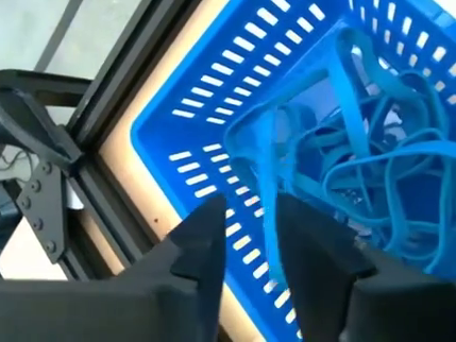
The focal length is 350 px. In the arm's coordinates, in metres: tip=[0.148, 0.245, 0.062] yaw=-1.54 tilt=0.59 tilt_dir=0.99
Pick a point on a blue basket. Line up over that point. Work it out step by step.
Blue basket: at (297, 0)
Spot straight below the gripper: (304, 191)
Gap right in the picture: about 0.004 m
Gap up in the picture: about 0.079 m
Picture right, in the arm's axes = (cos(yaw), sin(yaw)) = (cos(-1.54), sin(-1.54)) = (0.031, -1.000)
Picture up, in the arm's axes = (-sin(yaw), cos(yaw)) = (1.000, 0.031)
Move = gap right * picture right + gap up * picture up = 0.004 * (0.031, -1.000) + 0.079 * (1.000, 0.031) = (0.079, -0.002) m
Target = tip + move = (0.148, 0.245) + (0.079, -0.002) = (0.227, 0.243) m
Distance to move = sqrt(0.079^2 + (-0.002)^2) = 0.079 m
Lined up before the move (within 0.02 m)? 0.079 >= 0.02, so no
